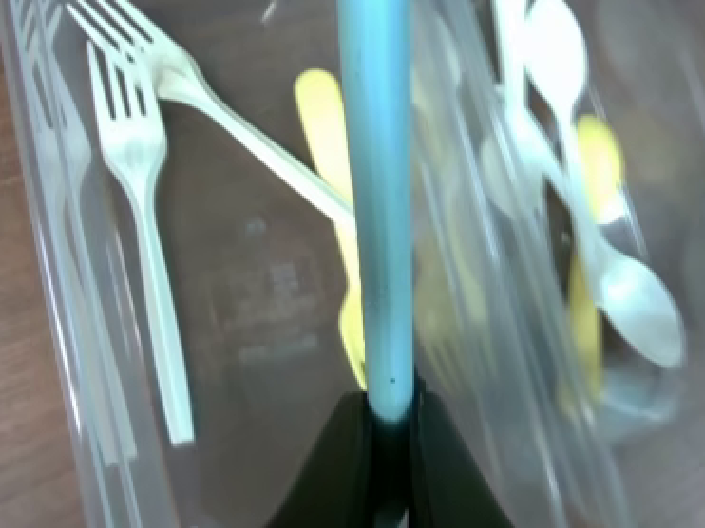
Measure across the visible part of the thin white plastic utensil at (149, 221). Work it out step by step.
Real span: about 17.2 cm
Edge pixels: (116, 56), (193, 440)
Span in pixels = sqrt((193 - 116)^2 + (440 - 56)^2) = 392 px
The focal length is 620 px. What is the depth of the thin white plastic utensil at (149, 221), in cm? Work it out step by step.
Depth = focal length * real span / span in pixels = 620 * 17.2 / 392 = 27.2 cm
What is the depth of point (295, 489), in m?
0.07
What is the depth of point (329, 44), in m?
0.31
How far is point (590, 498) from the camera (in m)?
0.30
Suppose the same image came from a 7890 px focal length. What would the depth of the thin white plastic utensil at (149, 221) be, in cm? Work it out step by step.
Depth = focal length * real span / span in pixels = 7890 * 17.2 / 392 = 346.2 cm
